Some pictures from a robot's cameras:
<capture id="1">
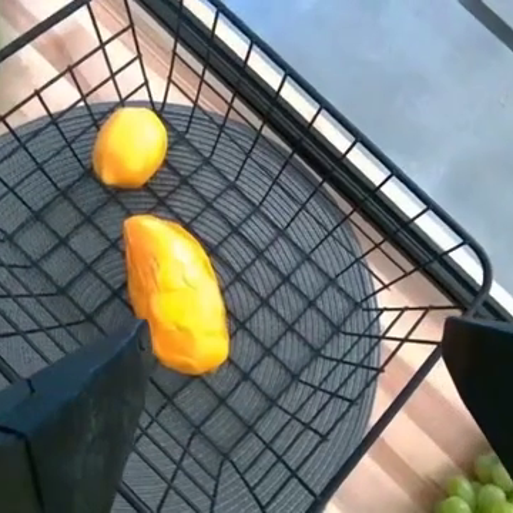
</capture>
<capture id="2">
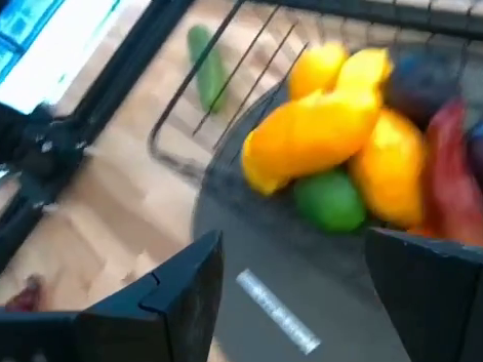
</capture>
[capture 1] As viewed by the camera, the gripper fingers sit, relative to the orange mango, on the right.
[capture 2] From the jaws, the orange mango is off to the right as seen in the photo.
